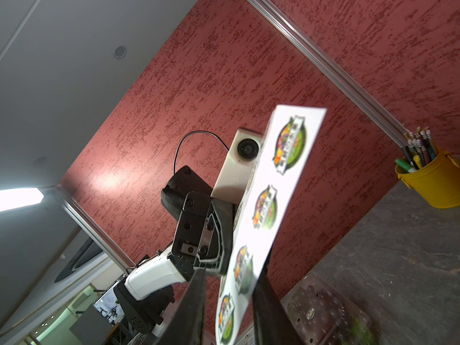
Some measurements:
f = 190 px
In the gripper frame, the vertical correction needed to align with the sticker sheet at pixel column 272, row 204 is 4.3 centimeters up.
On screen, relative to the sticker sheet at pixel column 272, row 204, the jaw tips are lower.
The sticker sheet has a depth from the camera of 7.6 centimeters.
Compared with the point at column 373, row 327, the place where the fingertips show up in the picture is higher.
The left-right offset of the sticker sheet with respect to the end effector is 1.8 centimeters right.
